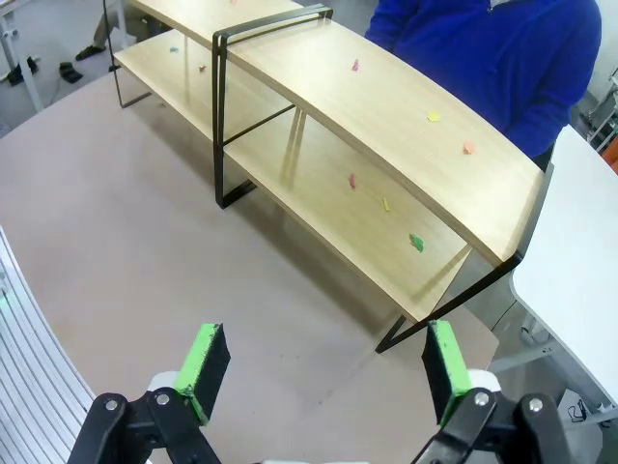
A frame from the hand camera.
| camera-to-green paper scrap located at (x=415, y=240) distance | 0.506 meters. |
